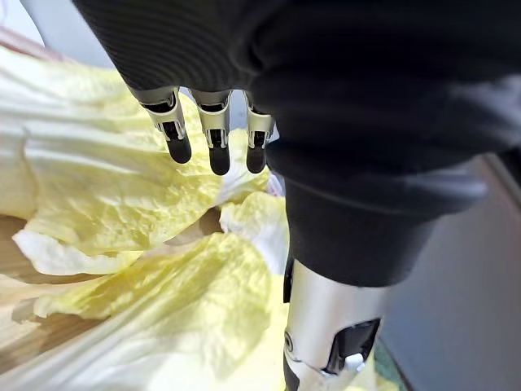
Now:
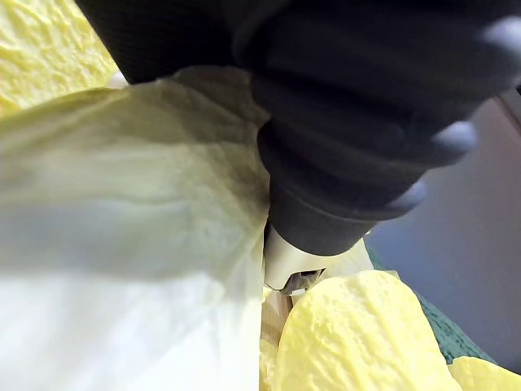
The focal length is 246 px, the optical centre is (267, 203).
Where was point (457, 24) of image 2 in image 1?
on the gripper
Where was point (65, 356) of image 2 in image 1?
out of view
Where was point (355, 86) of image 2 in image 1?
on the gripper
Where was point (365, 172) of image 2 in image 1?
on the gripper
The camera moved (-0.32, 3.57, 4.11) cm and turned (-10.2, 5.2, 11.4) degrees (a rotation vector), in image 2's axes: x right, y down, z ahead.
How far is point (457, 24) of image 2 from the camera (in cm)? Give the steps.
Same point in image 1: it moves with the camera, so can't triangulate
Estimated depth ≈ 3.6 cm
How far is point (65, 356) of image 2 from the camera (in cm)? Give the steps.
Same point in image 1: out of view, so can't triangulate
Estimated depth ≈ 7.5 cm
